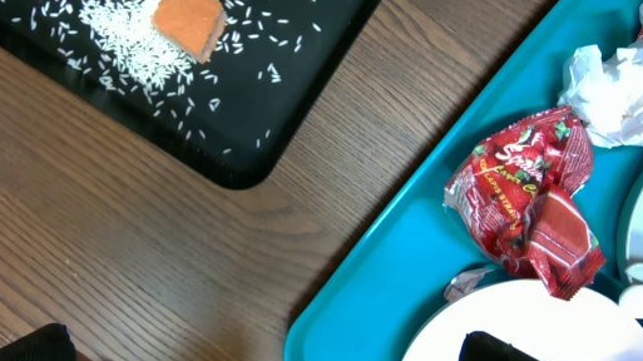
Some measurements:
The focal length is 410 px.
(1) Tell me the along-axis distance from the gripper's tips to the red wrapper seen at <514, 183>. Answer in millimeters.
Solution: The red wrapper seen at <514, 183>: 174 mm.
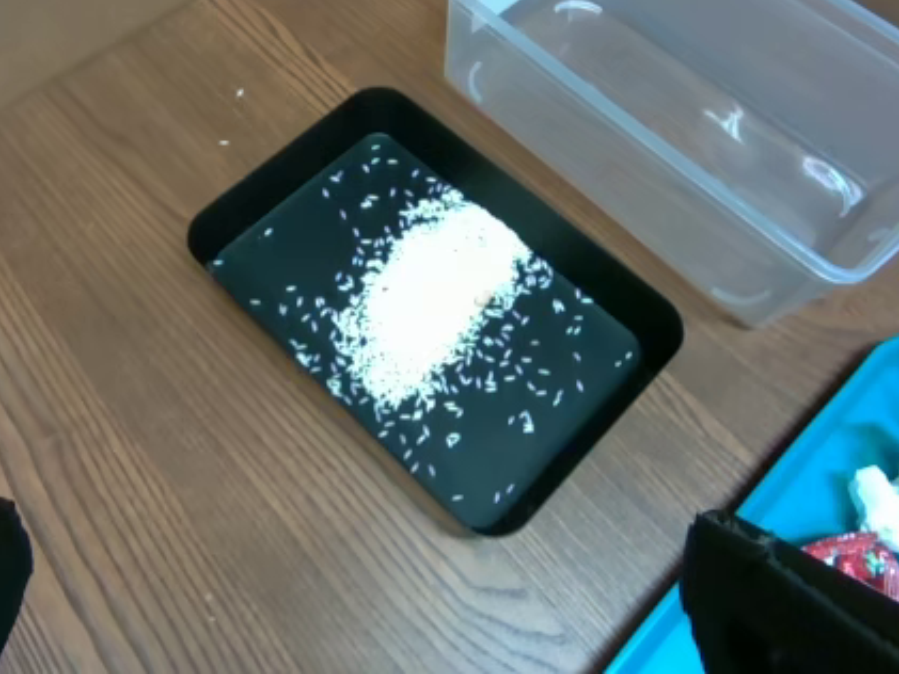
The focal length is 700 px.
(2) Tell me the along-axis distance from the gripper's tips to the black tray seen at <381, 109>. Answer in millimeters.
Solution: The black tray seen at <381, 109>: 436 mm.
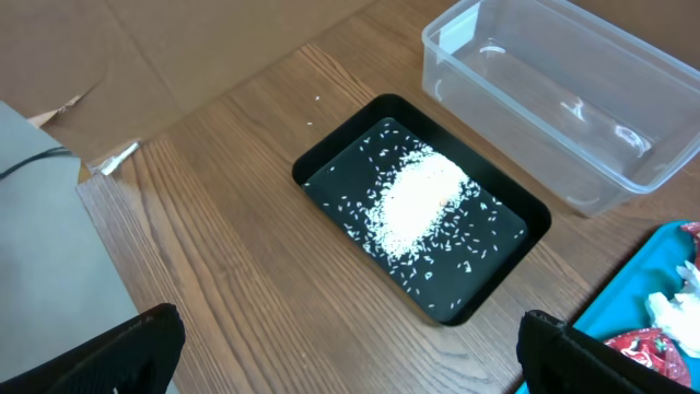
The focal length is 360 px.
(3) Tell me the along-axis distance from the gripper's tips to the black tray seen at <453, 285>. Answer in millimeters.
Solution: The black tray seen at <453, 285>: 250 mm.
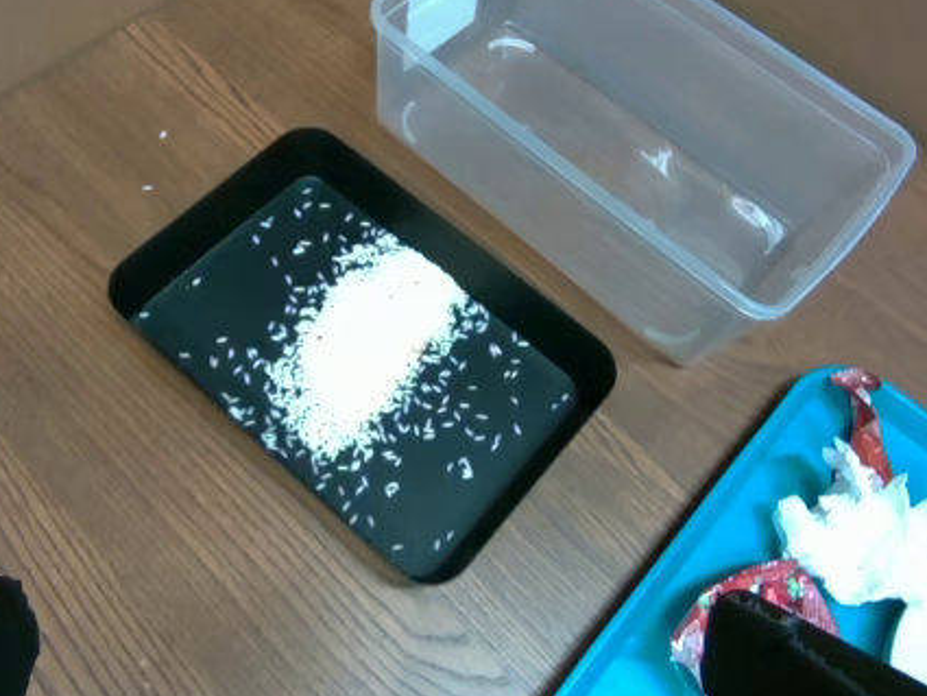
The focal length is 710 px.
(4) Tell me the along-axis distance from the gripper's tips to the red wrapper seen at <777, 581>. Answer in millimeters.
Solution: The red wrapper seen at <777, 581>: 229 mm.
